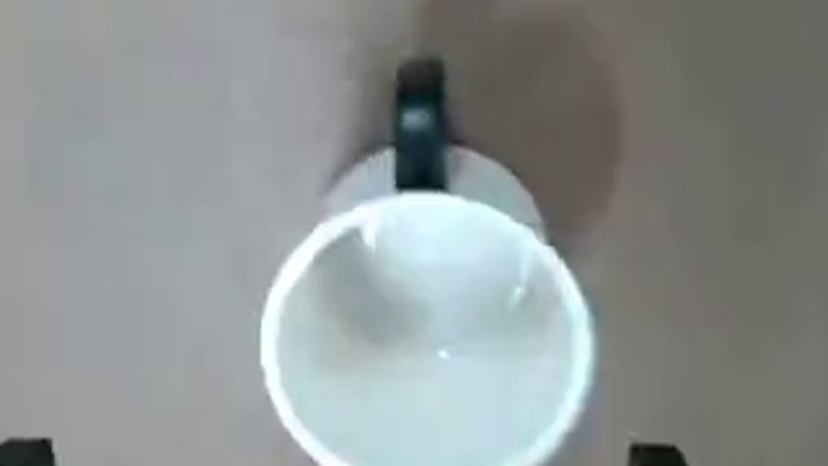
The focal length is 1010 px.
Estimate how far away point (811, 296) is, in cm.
36.9
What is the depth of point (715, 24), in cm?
34.8
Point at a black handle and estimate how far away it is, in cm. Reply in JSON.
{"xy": [423, 133], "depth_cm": 29.7}
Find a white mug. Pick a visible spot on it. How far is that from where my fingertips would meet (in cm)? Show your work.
Where the fingertips would meet: at (347, 462), depth ≈ 15.6 cm
White mug: at (428, 353), depth ≈ 37.6 cm
Forward = object depth - fingertip depth = 37.6 - 15.6 = 22.0 cm
Right of the fingertips ≈ 1.9 cm
Down from the fingertips ≈ 3.1 cm
Total distance = √(forward² + right² + down²) = √(22.0² + 1.9² + 3.1²) = 22.3 cm
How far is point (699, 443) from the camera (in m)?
0.383
